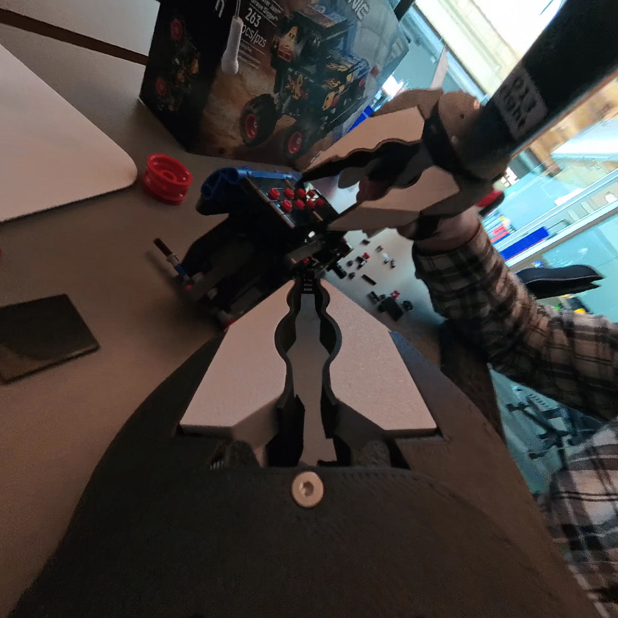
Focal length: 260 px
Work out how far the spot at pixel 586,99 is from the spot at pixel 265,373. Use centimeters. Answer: 23.7
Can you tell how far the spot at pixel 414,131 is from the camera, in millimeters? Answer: 184
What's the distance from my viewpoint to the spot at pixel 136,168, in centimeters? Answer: 19.6
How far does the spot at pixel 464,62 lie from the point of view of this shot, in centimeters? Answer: 415.2
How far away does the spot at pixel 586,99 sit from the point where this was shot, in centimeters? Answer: 15.1
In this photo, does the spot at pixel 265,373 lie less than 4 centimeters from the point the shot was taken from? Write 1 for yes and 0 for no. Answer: 0
